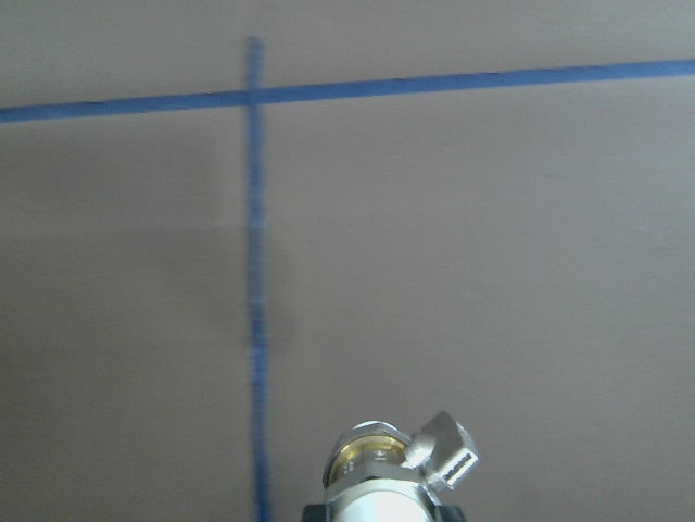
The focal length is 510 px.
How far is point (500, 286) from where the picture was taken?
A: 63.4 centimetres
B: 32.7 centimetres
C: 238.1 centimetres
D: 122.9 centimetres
B
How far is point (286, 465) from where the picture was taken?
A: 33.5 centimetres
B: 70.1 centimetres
A
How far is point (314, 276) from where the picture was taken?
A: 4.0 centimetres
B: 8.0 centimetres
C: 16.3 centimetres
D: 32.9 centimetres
D
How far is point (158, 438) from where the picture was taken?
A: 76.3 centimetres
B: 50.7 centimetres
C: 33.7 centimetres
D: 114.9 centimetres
C
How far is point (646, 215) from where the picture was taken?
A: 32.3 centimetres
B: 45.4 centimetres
A
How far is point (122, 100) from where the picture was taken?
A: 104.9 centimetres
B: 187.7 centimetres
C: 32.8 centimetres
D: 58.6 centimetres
C
